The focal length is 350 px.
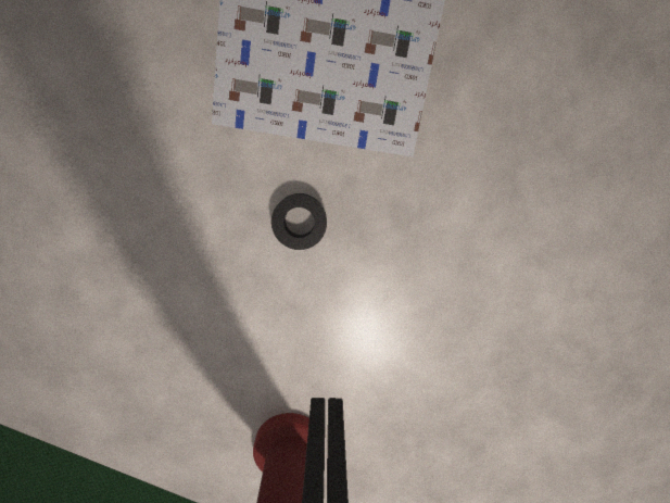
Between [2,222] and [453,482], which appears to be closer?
[2,222]

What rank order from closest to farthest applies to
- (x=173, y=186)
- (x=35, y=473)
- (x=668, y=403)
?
1. (x=173, y=186)
2. (x=668, y=403)
3. (x=35, y=473)

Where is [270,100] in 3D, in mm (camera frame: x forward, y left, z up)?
(349, 65, 151)

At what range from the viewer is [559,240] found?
1.293ft

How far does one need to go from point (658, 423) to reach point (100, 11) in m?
0.799

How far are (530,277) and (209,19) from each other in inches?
17.06

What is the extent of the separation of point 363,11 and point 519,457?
1.860ft

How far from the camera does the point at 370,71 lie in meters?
0.346

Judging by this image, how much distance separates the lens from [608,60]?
0.351 metres

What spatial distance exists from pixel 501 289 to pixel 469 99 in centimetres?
21.3

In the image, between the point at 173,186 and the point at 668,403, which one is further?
the point at 668,403

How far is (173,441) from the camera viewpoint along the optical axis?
1.449 feet

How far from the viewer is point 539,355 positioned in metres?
0.428

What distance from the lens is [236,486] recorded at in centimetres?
46.2

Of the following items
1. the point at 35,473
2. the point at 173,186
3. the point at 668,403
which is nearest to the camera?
the point at 173,186

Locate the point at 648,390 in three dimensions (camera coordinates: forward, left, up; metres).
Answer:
(0.445, -0.401, -0.178)

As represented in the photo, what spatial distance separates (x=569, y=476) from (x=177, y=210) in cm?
61.2

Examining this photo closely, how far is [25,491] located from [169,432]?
1.506m

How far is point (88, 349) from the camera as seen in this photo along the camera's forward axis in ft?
1.337

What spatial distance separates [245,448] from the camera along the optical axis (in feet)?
1.468

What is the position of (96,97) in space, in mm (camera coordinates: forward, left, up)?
(344, 237, 153)

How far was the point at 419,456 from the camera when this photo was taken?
1.507 feet
